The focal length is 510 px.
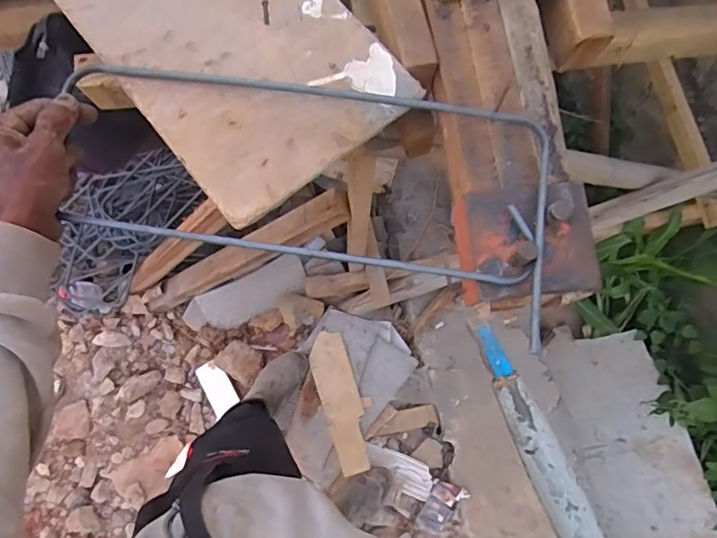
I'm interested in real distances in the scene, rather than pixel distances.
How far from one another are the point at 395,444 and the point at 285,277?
525 millimetres

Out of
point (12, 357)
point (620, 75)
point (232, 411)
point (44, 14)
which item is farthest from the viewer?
point (620, 75)

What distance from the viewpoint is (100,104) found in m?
0.530

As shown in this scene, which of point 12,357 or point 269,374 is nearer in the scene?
point 12,357

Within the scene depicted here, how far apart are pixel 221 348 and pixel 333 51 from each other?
42.67 inches

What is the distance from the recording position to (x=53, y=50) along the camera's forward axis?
0.536 metres

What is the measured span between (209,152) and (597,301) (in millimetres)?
1547

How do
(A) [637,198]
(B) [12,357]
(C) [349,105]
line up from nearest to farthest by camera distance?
(B) [12,357] → (C) [349,105] → (A) [637,198]

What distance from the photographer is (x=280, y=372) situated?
131.3 centimetres

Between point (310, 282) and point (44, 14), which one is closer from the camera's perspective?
point (44, 14)

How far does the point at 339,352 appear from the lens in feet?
4.480

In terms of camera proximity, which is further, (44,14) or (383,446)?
(383,446)

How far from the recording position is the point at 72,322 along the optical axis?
1.344 meters

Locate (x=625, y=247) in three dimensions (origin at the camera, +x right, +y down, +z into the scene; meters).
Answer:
(0.771, -0.062, 1.484)

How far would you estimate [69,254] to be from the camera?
48.47 inches

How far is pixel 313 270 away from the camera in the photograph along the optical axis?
1.378 metres

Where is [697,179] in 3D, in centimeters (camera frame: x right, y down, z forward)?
(67.1, -17.7, 101.9)

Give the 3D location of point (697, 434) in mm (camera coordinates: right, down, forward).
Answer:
(1045, 509, 1584)

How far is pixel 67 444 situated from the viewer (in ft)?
4.241

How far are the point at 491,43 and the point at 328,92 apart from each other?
0.510 ft

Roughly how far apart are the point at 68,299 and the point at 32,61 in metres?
0.945

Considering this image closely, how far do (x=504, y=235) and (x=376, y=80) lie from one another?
6.96 inches

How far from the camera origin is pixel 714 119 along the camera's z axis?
5.036ft
